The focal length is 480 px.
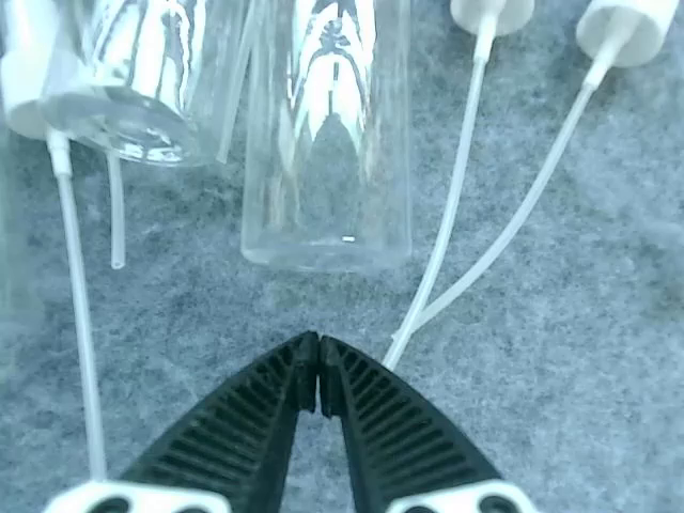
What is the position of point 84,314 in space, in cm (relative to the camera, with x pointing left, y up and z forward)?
(7.6, -1.6, 13.8)

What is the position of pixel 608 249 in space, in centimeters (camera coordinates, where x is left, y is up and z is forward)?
(-7.3, 0.2, 13.9)

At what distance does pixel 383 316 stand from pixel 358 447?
0.054 m

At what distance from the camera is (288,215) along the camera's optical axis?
0.462 feet

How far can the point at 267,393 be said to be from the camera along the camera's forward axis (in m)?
0.101

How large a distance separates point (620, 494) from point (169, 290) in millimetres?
135

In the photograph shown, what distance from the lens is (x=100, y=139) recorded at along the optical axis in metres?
0.124

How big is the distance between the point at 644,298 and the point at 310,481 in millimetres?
106

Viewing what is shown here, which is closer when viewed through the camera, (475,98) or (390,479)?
(390,479)

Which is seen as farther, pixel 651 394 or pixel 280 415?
pixel 651 394

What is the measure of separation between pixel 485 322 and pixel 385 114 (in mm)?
68

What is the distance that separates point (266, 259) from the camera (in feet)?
0.456

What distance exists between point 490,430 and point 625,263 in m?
0.061

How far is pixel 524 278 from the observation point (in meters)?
0.138

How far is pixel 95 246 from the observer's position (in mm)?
141

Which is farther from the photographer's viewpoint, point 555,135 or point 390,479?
point 555,135

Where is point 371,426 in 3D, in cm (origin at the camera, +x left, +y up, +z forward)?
(-0.3, -3.2, 9.2)

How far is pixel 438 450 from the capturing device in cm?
8.6

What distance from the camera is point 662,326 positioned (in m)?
0.135

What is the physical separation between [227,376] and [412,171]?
0.079 m

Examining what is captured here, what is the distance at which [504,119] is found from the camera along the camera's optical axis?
0.145 metres
